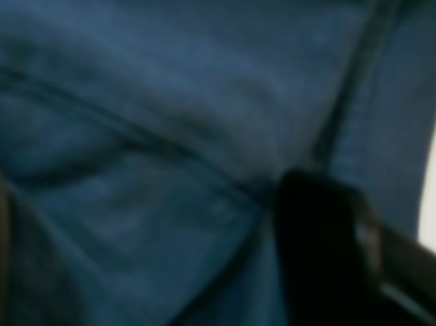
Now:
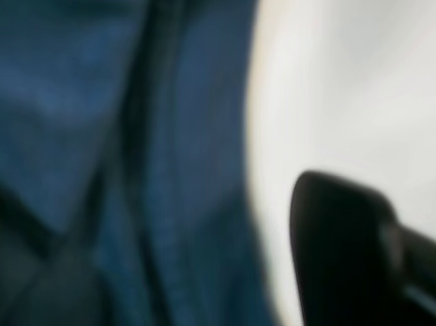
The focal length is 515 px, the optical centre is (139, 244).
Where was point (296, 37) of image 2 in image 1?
out of view
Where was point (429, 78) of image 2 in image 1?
out of view
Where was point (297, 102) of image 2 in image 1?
out of view
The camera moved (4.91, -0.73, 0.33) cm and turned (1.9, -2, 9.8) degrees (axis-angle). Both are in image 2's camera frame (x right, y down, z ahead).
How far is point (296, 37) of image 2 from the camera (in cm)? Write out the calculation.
Match in image 1: out of view, so can't triangulate
Estimated depth ~ 12.6 cm
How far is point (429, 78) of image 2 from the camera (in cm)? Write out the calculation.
Match in image 1: out of view, so can't triangulate
Estimated depth ~ 12.9 cm
